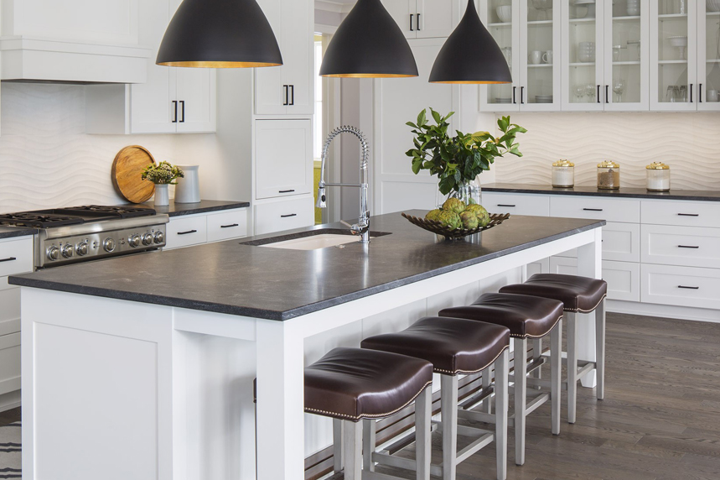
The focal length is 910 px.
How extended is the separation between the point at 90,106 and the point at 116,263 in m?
2.58

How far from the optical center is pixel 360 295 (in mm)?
2859

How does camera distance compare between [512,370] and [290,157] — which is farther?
[290,157]

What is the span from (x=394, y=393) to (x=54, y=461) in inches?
47.4

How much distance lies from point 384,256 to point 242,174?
2.63 m

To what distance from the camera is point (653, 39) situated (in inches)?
265

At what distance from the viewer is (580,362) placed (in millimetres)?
4930

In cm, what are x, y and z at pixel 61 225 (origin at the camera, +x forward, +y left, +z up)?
(466, 153, 7)

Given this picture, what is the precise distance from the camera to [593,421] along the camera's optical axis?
14.3 feet

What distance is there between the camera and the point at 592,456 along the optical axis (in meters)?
3.87

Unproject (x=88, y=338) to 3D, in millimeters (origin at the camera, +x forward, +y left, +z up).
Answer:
(2919, 873, -317)

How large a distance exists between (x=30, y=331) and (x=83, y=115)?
2810 millimetres

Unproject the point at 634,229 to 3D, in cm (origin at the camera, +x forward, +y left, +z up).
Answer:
(674, -203, 8)

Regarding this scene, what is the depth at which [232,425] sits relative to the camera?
3.01m

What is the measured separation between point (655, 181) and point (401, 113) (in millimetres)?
2055

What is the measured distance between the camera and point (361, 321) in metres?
3.81

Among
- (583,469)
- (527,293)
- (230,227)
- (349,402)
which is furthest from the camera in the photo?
(230,227)

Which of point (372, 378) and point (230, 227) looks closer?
point (372, 378)

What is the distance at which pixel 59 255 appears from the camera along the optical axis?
15.2 ft

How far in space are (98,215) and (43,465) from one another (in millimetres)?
2210

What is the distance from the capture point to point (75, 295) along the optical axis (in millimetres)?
2947

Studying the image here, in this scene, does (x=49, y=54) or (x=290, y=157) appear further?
(x=290, y=157)

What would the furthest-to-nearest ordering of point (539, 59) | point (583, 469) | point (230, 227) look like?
point (539, 59), point (230, 227), point (583, 469)
